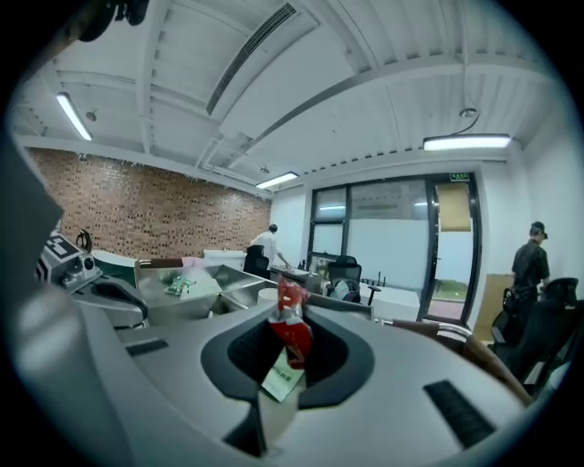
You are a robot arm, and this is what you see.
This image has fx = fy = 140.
### Depth estimate for the spot at pixel 354,157, please.
About 2.27 metres.

### does the spot at pixel 265,193 exceed 6 metres in distance from the camera
(Y/N)
N.

### I want to know how far the spot at pixel 172,287 is from the camera.
About 0.44 metres.

